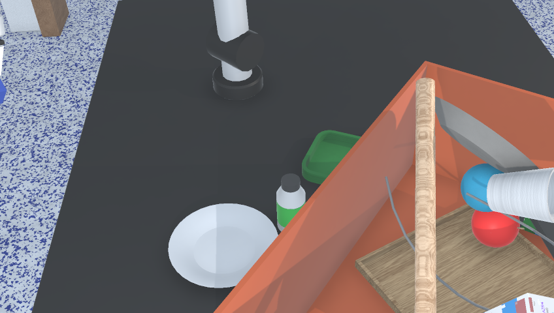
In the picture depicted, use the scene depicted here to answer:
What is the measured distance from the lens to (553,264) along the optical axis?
951mm

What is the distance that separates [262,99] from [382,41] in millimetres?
355

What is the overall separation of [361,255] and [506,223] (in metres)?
0.224

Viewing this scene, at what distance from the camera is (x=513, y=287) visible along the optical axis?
0.936 meters

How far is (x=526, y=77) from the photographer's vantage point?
1.353 metres

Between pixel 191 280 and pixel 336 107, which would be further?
pixel 336 107

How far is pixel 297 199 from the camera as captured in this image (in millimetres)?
988

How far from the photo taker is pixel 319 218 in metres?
0.826

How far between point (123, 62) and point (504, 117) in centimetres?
85.5

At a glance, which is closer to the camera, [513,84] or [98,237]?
[98,237]

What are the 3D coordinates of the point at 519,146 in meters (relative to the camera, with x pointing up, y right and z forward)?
(0.016, 0.387, 1.001)

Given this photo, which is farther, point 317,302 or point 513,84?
point 513,84

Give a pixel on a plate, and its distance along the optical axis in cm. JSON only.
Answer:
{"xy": [481, 139], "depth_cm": 82.5}

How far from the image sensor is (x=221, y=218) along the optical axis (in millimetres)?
1053

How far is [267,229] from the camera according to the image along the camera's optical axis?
1.024 meters

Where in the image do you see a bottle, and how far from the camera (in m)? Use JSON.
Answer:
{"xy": [289, 199], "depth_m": 0.986}

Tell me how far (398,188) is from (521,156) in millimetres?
317

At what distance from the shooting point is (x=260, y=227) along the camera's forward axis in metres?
1.032

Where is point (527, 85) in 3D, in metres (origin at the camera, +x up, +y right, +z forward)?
(0.151, 0.530, 1.331)
